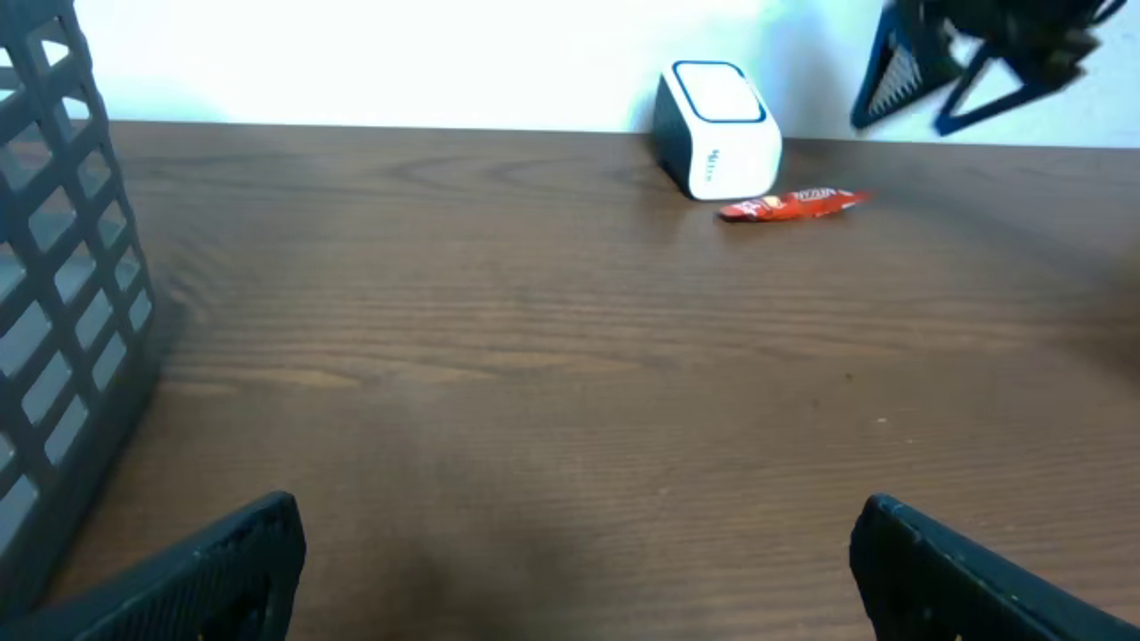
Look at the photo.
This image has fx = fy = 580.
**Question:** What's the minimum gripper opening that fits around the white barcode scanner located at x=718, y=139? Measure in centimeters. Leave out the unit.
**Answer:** 11.7

